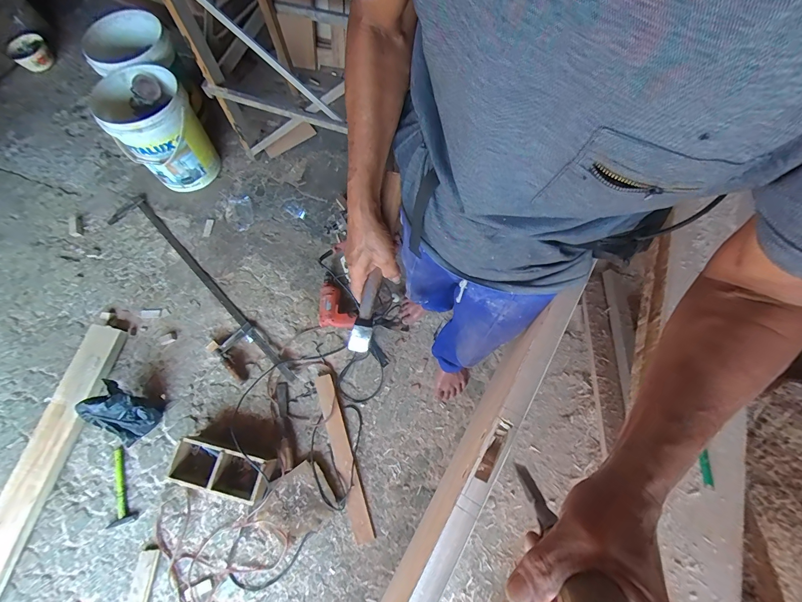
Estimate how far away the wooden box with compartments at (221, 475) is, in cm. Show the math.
Edge pixels: (175, 450), (273, 477)
Real size ≈ 32.1 cm
Size in the image = sqrt((273 - 175)^2 + (477 - 450)^2) = 102 px
Focal length ≈ 350 px
Distance = focal length * real size / size in the image = 350 * 32.1 / 102 = 110.1 cm
